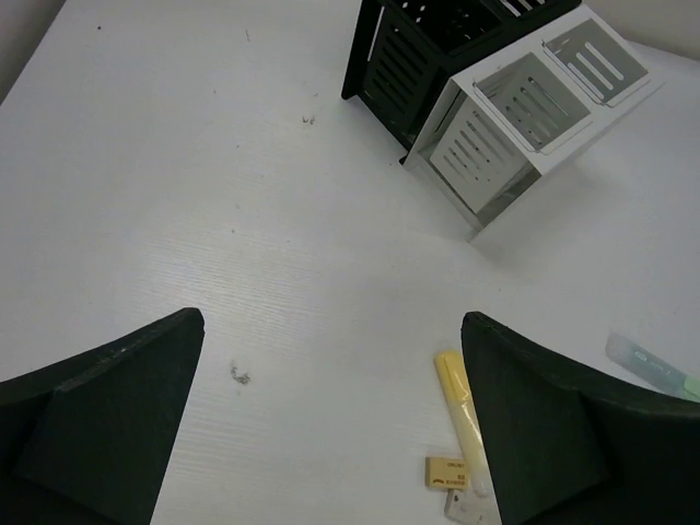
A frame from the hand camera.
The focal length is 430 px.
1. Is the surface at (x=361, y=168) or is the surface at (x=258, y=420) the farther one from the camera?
The surface at (x=361, y=168).
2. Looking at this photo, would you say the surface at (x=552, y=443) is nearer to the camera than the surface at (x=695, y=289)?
Yes.
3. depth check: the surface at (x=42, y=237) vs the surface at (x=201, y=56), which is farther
The surface at (x=201, y=56).
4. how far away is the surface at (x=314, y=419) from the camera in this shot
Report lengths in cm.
34.8 cm.
